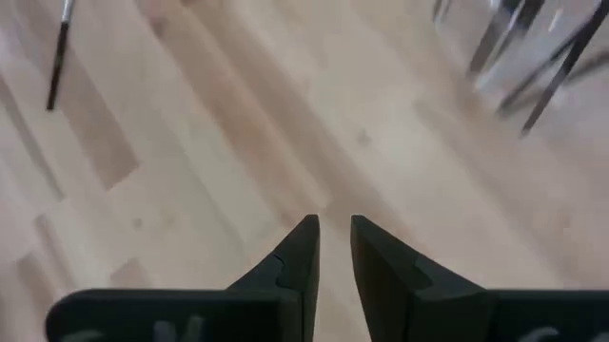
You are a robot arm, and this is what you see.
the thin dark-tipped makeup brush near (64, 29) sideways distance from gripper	Left: 29 centimeters.
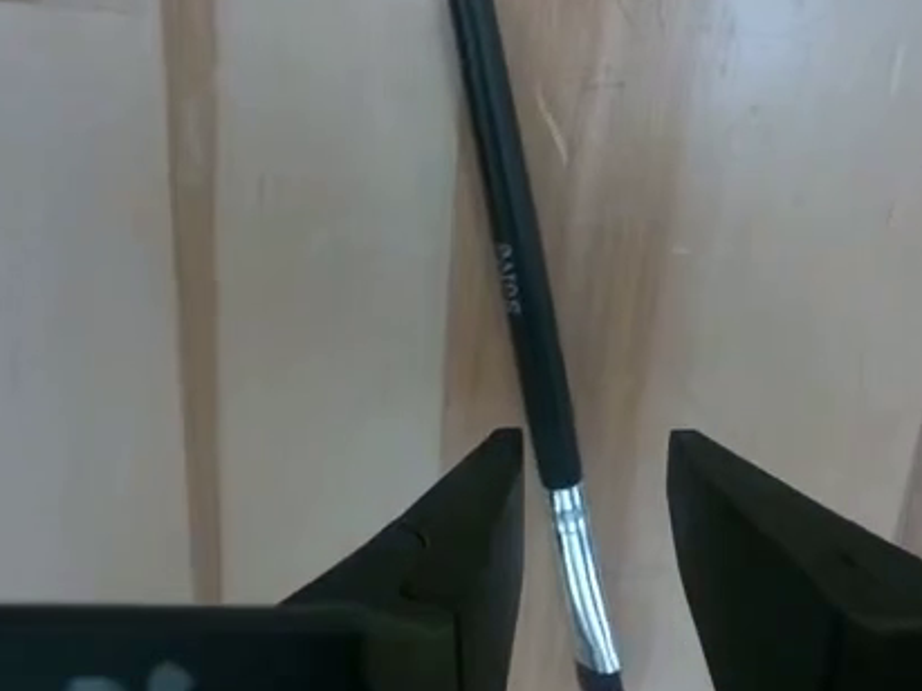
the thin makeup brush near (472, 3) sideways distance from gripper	Left: 2 centimeters.
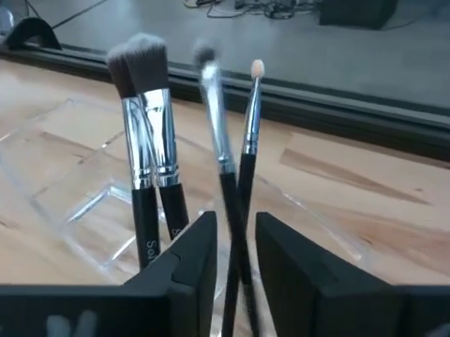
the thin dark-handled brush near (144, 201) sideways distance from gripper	Left: 4 centimeters.
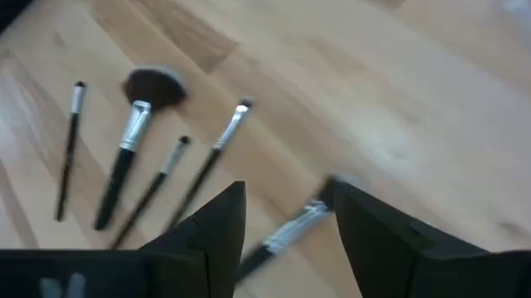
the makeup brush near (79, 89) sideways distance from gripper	Left: 20 centimeters.
